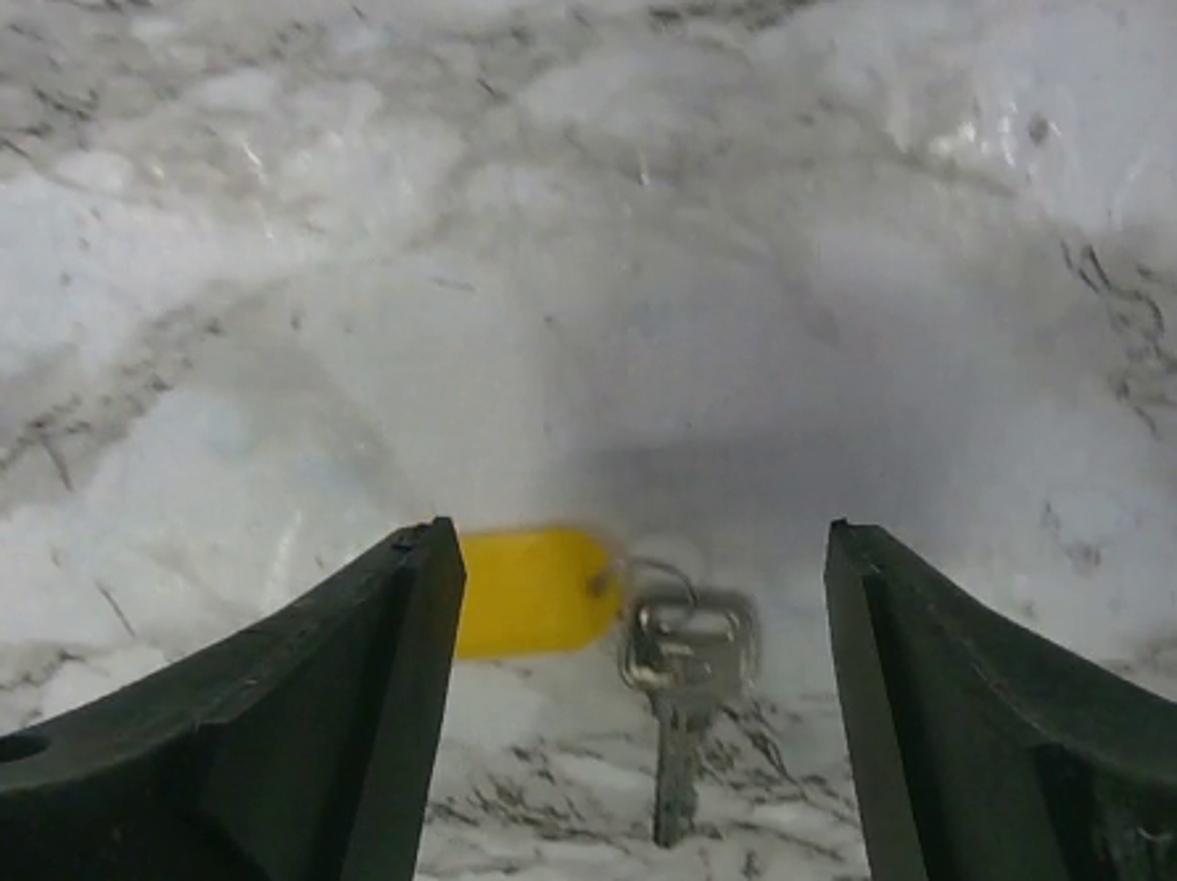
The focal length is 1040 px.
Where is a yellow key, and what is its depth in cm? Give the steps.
Position in the image: (544, 589)
Edge pixels: (539, 528), (539, 652)
Size in the image = 652 - 528 = 124 px
Real size: about 2.3 cm
Depth = focal length * real size / size in the image = 1040 * 2.3 / 124 = 19.3 cm
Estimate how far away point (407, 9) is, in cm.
16.4
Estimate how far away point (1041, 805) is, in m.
0.062
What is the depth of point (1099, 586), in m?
0.176
